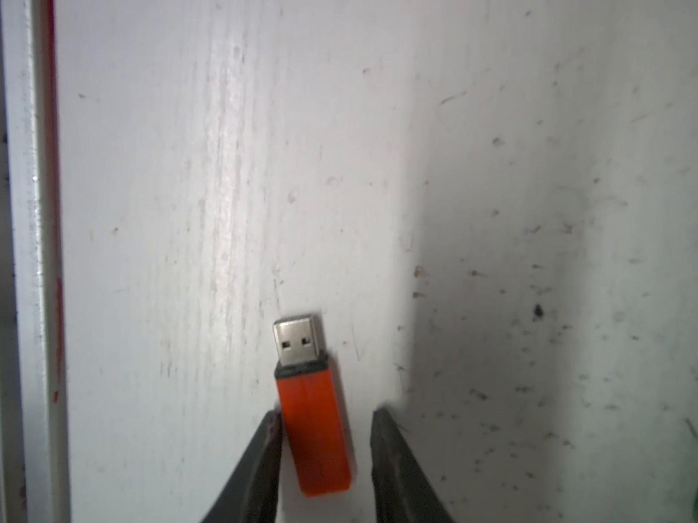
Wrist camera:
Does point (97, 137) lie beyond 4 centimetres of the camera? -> yep
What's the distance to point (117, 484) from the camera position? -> 9.6 centimetres
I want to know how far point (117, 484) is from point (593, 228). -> 17.1 centimetres
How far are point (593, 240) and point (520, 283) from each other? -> 2.3 centimetres
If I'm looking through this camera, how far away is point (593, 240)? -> 9.3 centimetres
